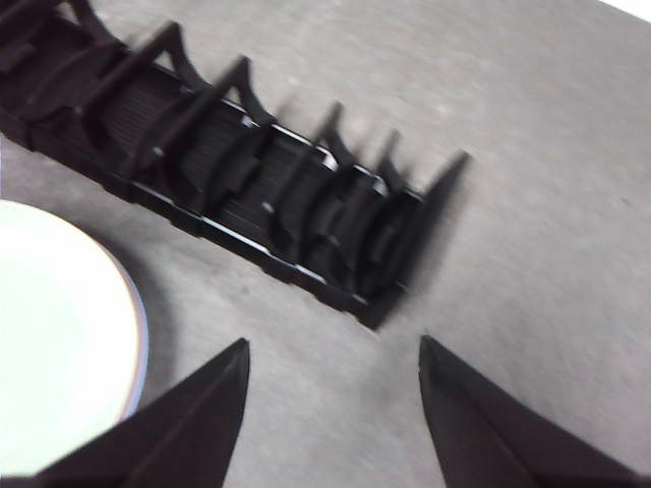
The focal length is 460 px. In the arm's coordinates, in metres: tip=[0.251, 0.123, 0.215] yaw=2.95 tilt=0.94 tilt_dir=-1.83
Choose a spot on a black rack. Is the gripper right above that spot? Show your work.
Black rack: pixel (331, 226)
Spot straight below the gripper: (304, 457)
Gap right in the picture ~ 0.013 m
Gap up in the picture ~ 0.155 m
Picture right, in the arm's axes = (cos(yaw), sin(yaw)) = (cos(2.95), sin(2.95)) = (-0.982, 0.190)
Picture up, in the arm's axes = (-sin(yaw), cos(yaw)) = (-0.190, -0.982)
Move = gap right * picture right + gap up * picture up = 0.013 * (-0.982, 0.190) + 0.155 * (-0.190, -0.982) = (-0.042, -0.150) m
Target = tip + move = (0.251, 0.123) + (-0.042, -0.150) = (0.209, -0.027) m
Distance to move = sqrt((-0.042)**2 + (-0.150)**2) = 0.156 m
Lined up (within 0.02 m)? 0.156 >= 0.02, so no
